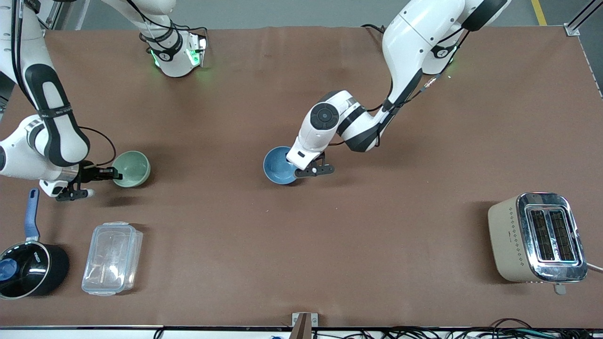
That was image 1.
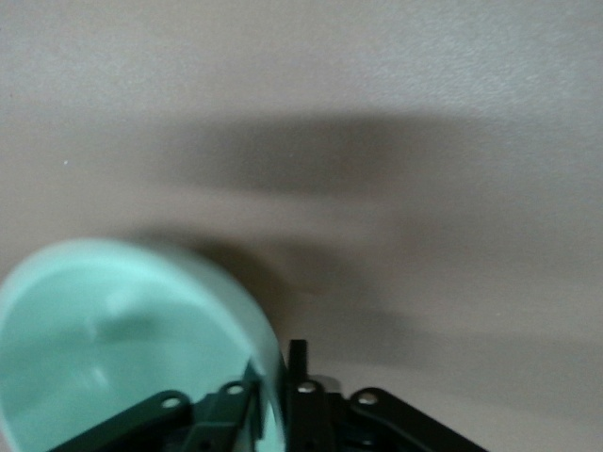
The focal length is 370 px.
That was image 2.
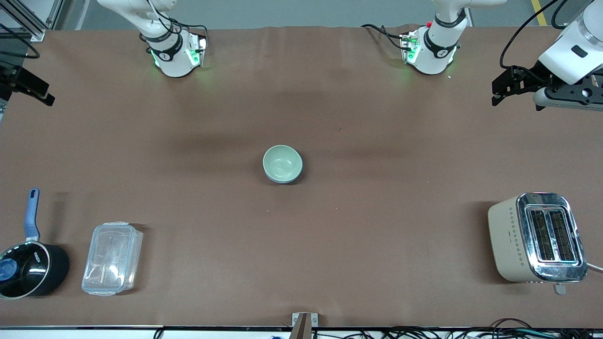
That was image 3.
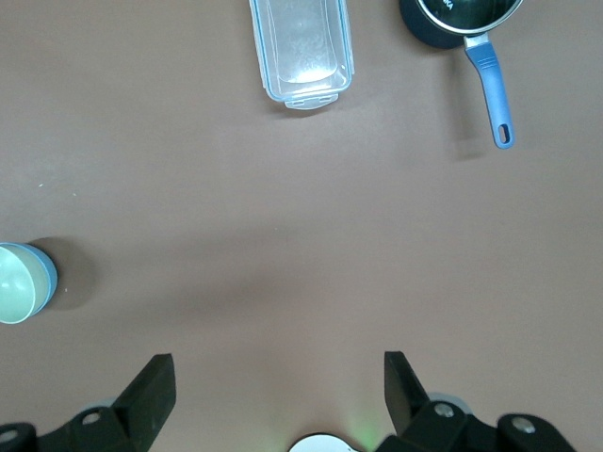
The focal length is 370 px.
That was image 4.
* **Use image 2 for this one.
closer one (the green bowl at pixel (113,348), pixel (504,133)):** pixel (504,133)
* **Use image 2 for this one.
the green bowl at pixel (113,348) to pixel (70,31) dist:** 15.4 centimetres
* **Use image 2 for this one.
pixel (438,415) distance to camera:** 17.0 centimetres
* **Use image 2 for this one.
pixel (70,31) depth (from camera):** 16.4 centimetres
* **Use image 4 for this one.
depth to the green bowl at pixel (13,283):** 63.0 centimetres
